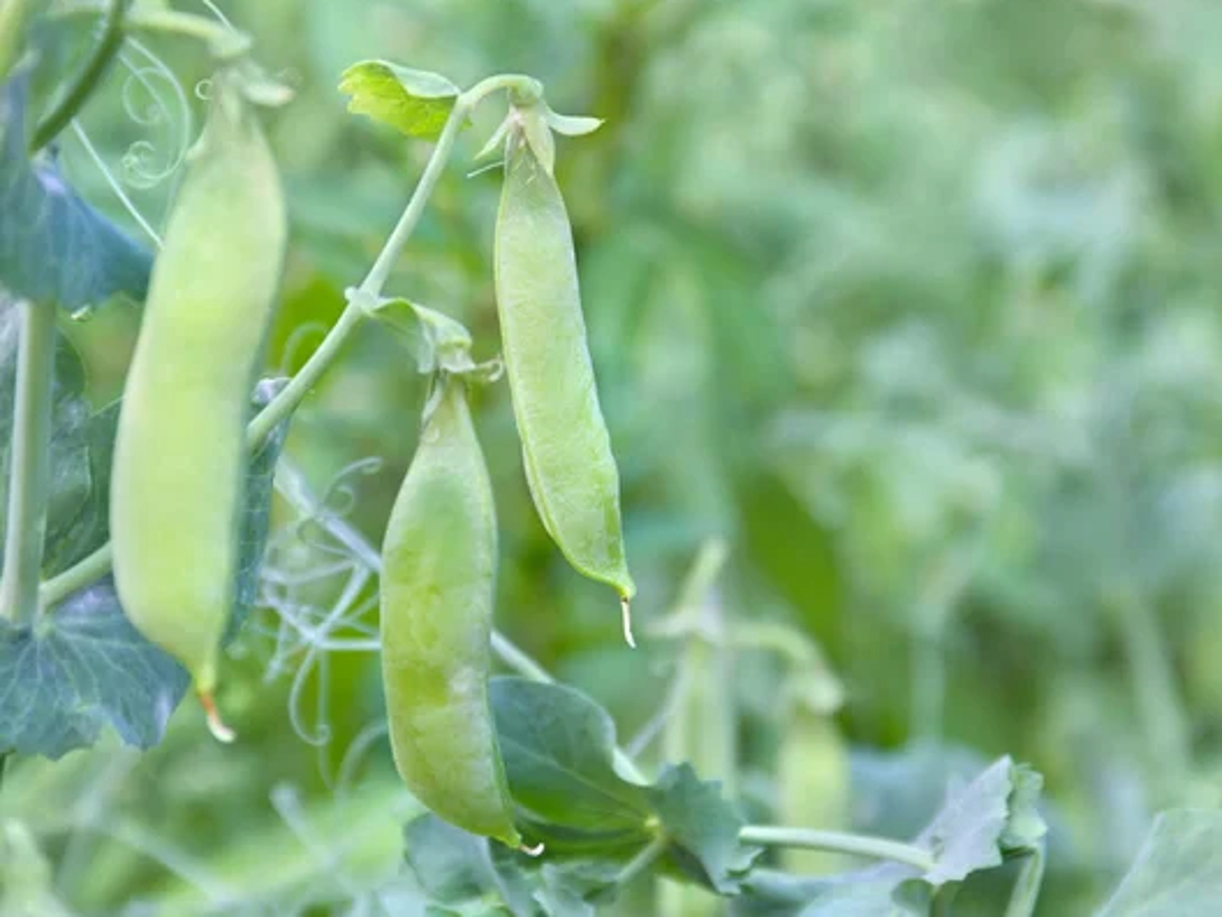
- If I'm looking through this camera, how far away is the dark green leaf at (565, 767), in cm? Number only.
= 37
